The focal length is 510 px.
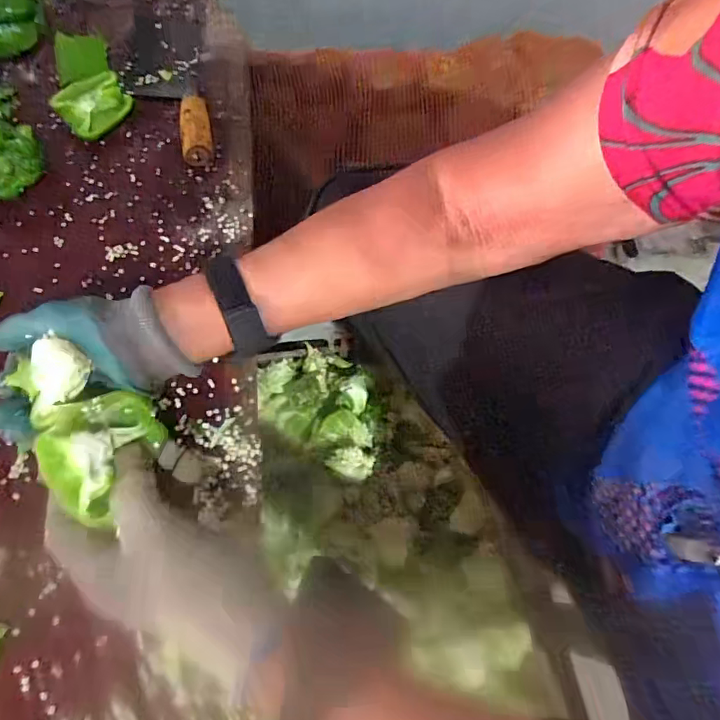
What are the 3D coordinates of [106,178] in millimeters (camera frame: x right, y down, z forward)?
(-263, -190, 472)

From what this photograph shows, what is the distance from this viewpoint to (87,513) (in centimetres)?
28.7

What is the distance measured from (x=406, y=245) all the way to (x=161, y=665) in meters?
0.311

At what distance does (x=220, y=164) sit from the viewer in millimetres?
489

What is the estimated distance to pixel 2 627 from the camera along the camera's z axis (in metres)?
0.331

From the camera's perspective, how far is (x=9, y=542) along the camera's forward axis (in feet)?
1.156

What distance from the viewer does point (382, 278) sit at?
1.015 feet

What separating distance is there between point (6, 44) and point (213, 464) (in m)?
0.538

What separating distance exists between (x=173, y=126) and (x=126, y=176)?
0.074 metres

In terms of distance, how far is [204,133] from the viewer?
1.559 ft

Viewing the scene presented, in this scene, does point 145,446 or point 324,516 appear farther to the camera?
point 324,516

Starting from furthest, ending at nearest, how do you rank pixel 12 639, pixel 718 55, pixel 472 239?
pixel 12 639, pixel 472 239, pixel 718 55

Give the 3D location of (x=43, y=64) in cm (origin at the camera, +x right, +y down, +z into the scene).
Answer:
(-37.5, -35.1, 51.1)

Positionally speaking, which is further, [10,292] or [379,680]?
[10,292]

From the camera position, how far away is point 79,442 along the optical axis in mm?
294

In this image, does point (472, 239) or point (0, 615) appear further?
point (0, 615)

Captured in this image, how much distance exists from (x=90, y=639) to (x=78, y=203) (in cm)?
37.6

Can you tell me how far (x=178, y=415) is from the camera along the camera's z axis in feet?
1.306

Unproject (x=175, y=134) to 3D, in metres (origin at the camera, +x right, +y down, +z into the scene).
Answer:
(-0.196, -0.241, 0.487)

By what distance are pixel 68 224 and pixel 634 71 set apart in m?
0.464

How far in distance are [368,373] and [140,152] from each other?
1.136 ft

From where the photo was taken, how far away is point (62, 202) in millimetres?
452

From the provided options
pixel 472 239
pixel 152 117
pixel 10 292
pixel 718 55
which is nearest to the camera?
pixel 718 55
